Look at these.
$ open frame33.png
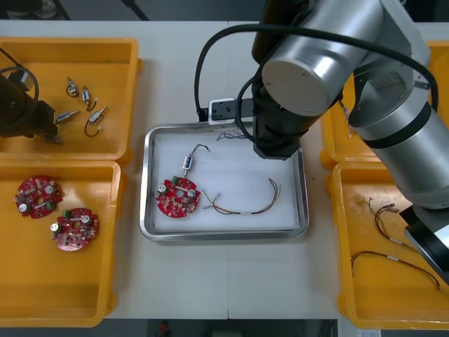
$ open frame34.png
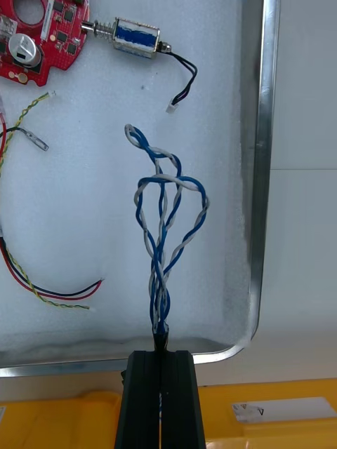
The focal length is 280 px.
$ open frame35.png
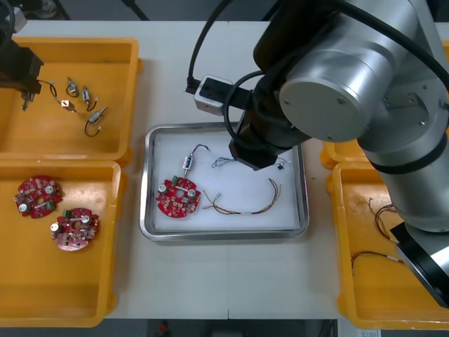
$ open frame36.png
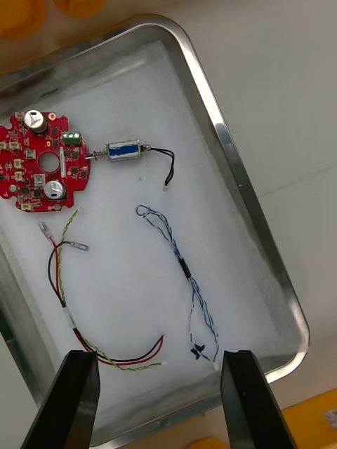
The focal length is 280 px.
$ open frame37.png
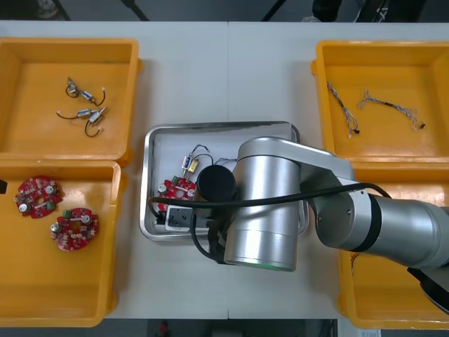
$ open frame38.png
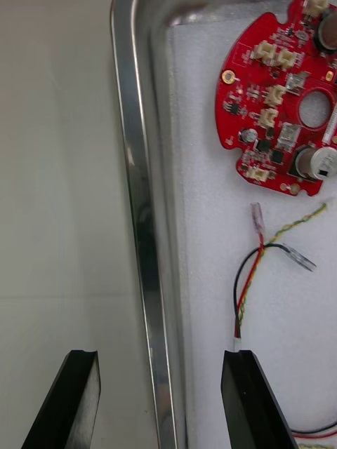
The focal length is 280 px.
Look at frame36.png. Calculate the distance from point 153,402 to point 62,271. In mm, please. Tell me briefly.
Taking depth into account, point 153,402 and point 62,271 are 160 mm apart.
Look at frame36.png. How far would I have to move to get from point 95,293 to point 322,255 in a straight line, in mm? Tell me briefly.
The Euclidean distance from point 95,293 to point 322,255 measures 232 mm.
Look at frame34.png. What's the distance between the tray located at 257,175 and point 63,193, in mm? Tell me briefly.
The Euclidean distance from the tray located at 257,175 to point 63,193 measures 147 mm.
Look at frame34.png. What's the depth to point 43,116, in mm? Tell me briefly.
Point 43,116 sits 201 mm from the camera.
